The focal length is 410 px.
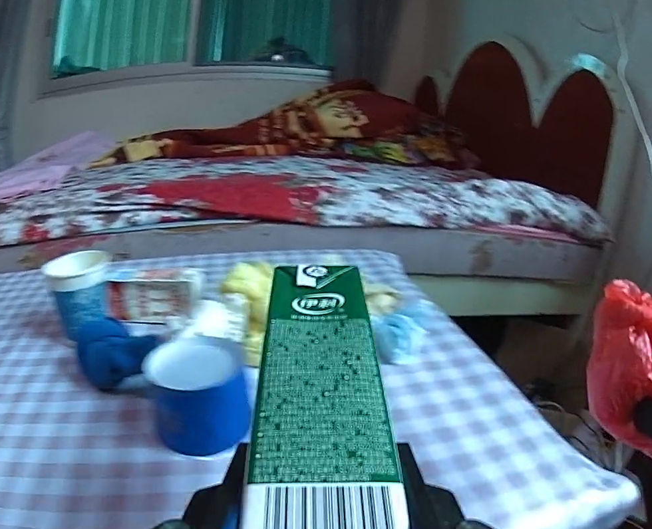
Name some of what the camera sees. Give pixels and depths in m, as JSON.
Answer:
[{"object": "blue cup", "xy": [201, 403], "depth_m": 0.227}, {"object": "paper cup", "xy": [81, 297], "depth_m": 0.331}, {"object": "blue rag", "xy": [108, 353], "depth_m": 0.271}, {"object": "bed", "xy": [233, 198], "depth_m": 0.701}]

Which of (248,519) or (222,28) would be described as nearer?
(248,519)

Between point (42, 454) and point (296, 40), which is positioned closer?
point (42, 454)

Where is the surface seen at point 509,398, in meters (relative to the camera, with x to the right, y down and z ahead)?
(0.158, 0.108, 0.309)

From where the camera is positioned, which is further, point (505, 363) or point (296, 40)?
point (296, 40)

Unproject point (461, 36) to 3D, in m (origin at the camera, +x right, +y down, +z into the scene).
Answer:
(0.633, -1.138, 1.673)

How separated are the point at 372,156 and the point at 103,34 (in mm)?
1649

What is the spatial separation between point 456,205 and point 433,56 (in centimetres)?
154.5

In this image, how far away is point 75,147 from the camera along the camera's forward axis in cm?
150.7

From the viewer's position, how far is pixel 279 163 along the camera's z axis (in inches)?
44.84

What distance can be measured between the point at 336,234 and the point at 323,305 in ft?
1.909

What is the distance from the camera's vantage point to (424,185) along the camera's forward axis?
34.71 inches

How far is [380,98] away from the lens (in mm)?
1609

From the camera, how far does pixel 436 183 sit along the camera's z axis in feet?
2.908

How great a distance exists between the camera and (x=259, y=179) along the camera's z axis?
803mm

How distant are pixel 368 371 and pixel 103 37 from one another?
7.933 feet

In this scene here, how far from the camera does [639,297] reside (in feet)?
0.577

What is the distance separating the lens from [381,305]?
41.8 centimetres
